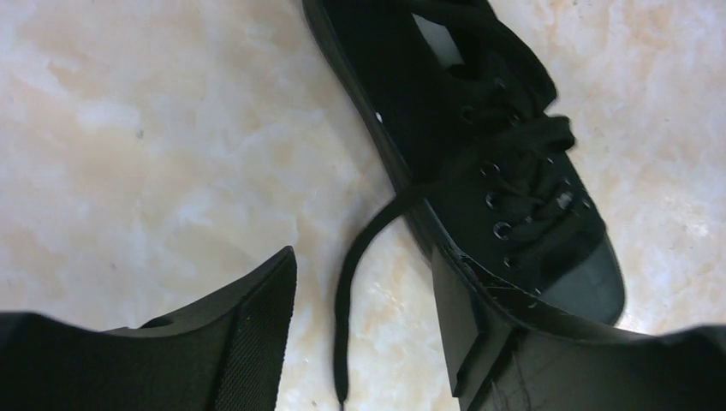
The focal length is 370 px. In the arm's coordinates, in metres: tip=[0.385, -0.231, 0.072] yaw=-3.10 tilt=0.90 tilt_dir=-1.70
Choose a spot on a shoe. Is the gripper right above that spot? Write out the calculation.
Shoe: pixel (492, 200)
Spot straight below the gripper: (347, 241)
Gap right in the image ≈ 0.065 m
Gap up in the image ≈ 0.022 m
Image right, in the arm's axes = (cos(yaw), sin(yaw)) = (cos(-3.10), sin(-3.10)) = (-0.999, -0.042)
Image up, in the arm's axes = (-sin(yaw), cos(yaw)) = (0.042, -0.999)
Move = gap right × image right + gap up × image up = 0.065 × (-0.999, -0.042) + 0.022 × (0.042, -0.999) = (-0.064, -0.025) m
New position = tip + move = (0.385, -0.231) + (-0.064, -0.025) = (0.321, -0.256) m
Distance to move = √((-0.064)² + (-0.025)²) = 0.069 m
Lined up (within 0.02 m)? 0.069 ≥ 0.02, so no
